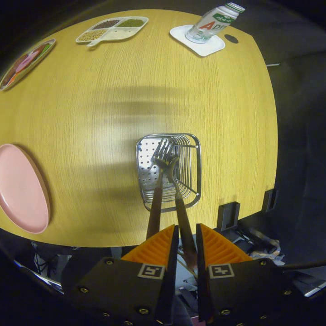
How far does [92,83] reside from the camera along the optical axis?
221 millimetres

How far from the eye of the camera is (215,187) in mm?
319

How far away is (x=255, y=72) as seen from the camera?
0.972 feet

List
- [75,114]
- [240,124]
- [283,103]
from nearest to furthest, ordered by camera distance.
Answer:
[75,114], [240,124], [283,103]

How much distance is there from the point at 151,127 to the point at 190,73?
16.6 cm

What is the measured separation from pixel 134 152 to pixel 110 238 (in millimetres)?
218

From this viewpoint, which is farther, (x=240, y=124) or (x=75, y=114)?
(x=240, y=124)

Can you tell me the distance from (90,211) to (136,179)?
4.89 inches

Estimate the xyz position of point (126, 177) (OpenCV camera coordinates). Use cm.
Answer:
(-6.8, 2.9, 26.5)

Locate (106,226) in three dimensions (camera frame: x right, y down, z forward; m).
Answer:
(-0.122, 0.144, 0.266)

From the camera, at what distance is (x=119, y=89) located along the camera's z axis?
237 mm

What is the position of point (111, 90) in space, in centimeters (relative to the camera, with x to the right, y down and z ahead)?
(-10.2, -15.3, 23.4)

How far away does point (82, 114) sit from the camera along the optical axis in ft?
0.75

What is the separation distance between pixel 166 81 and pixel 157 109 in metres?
0.07

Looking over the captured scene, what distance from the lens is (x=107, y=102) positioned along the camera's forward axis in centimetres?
23.7

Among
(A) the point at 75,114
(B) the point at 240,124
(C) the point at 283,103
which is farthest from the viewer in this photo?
(C) the point at 283,103

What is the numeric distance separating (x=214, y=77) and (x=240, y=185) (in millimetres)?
317

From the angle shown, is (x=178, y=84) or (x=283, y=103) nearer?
(x=178, y=84)

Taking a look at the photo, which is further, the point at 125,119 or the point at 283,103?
the point at 283,103

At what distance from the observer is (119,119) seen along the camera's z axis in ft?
0.81

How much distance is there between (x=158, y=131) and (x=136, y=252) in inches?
8.96

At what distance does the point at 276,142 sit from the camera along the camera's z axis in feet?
1.16

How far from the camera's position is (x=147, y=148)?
0.27 metres
